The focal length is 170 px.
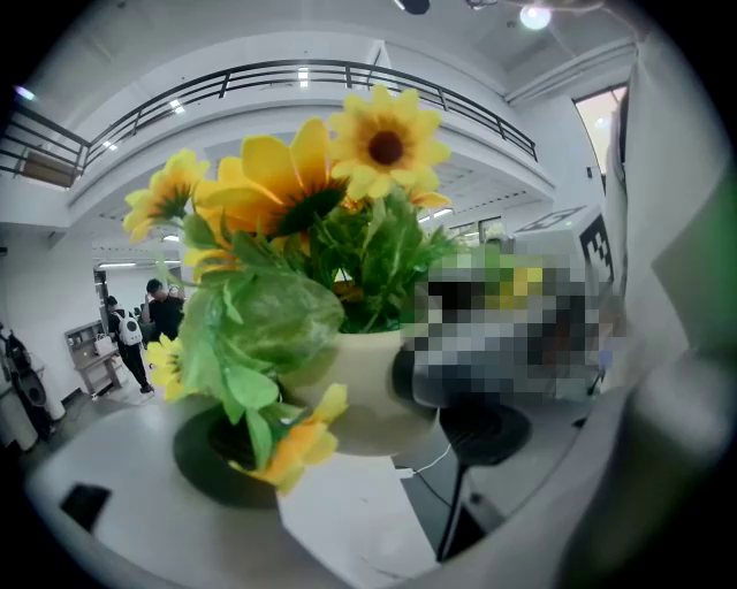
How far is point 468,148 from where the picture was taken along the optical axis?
57.97 inches

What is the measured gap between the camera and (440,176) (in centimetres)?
225.0
